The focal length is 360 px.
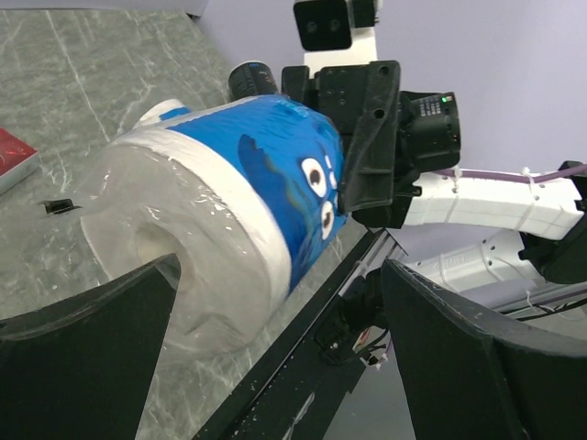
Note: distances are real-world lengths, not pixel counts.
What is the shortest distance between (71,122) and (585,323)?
1.020 meters

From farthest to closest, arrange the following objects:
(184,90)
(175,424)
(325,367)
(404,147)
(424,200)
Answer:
(184,90) → (325,367) → (175,424) → (424,200) → (404,147)

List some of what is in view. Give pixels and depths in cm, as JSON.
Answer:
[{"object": "flat red box", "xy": [14, 156], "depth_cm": 44.6}, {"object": "roll", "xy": [229, 211], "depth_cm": 13.0}]

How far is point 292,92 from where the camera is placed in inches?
10.50

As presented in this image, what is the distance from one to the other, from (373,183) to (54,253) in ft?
1.380

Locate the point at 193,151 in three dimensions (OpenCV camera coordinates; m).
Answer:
(-0.037, -0.027, 0.136)

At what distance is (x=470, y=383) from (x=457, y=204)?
351 mm

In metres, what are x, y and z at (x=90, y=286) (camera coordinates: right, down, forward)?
(-0.263, 0.083, 0.463)

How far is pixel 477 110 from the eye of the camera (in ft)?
2.234

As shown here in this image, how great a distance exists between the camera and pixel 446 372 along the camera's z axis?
0.087 meters

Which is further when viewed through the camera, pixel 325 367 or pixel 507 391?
pixel 325 367

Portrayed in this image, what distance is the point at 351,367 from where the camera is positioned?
638 millimetres

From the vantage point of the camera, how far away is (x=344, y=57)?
28.0 centimetres

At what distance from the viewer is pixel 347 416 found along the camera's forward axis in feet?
1.918

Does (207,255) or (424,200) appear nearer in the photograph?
(207,255)

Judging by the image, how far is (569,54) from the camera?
0.580 metres

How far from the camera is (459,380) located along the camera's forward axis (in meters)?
0.079

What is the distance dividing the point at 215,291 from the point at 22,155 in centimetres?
45.2
